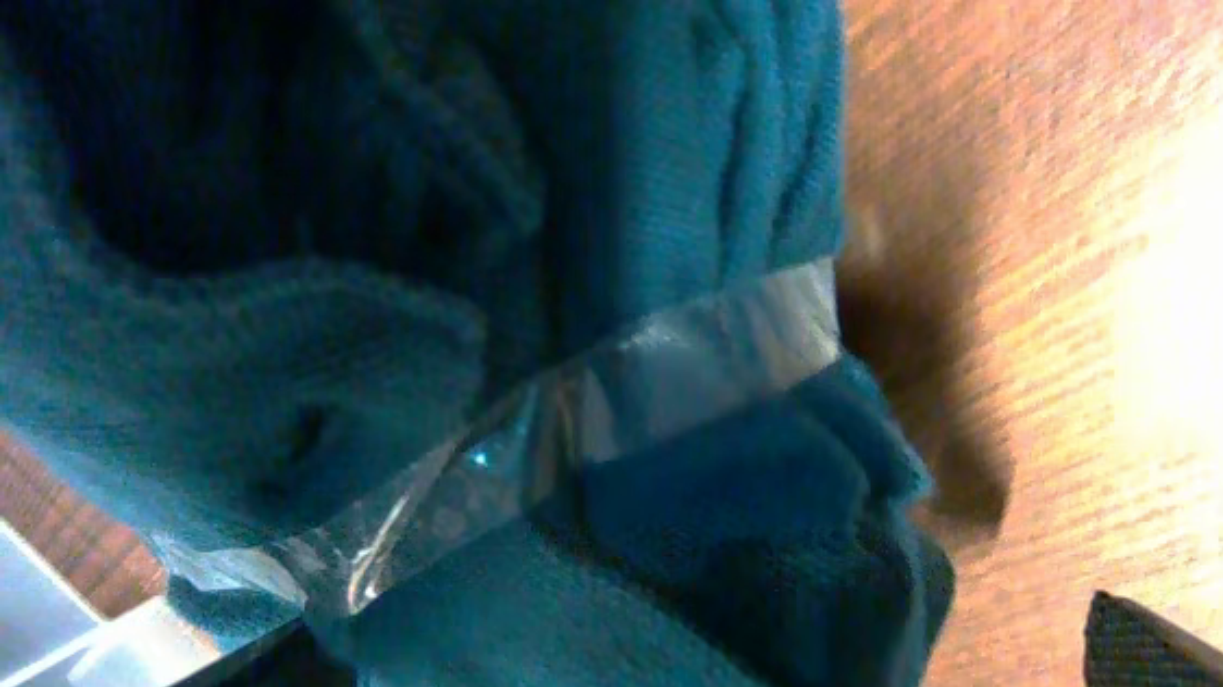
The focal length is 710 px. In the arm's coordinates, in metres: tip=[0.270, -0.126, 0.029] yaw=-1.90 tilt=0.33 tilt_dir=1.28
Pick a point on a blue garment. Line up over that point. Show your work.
Blue garment: at (656, 627)
Going straight down, the gripper lands at: (688, 647)
Offset right in the image ≈ -0.002 m
Offset up in the image ≈ 0.009 m
Image right, in the arm's axes = (cos(yaw), sin(yaw)) = (cos(-1.90), sin(-1.90)) = (-0.323, -0.946)
Image up, in the arm's axes = (-sin(yaw), cos(yaw)) = (0.946, -0.323)
Move = offset right × image right + offset up × image up = -0.002 × (-0.323, -0.946) + 0.009 × (0.946, -0.323) = (0.009, -0.001) m
Target = tip + move = (0.270, -0.126) + (0.009, -0.001) = (0.279, -0.127) m
Distance to move = √(0.009² + (-0.001)²) = 0.009 m
Lined up already (within 0.02 m)? 0.009 < 0.02, so yes
